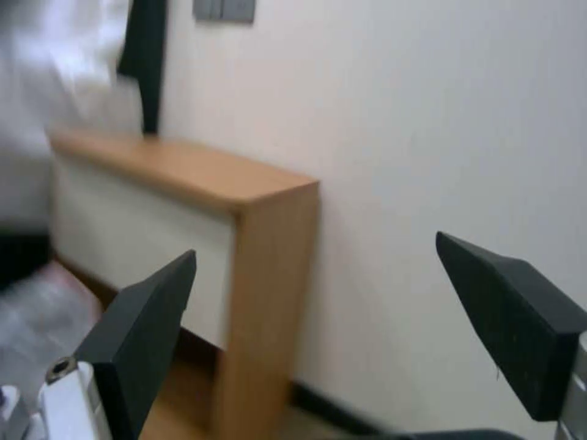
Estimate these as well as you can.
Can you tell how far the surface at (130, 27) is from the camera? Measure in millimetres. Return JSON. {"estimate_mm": 732}
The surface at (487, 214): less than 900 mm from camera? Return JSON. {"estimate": true}
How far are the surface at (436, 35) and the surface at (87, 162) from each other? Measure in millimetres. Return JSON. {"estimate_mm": 635}
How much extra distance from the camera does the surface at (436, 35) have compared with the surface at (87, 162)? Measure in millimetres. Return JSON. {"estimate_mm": 94}
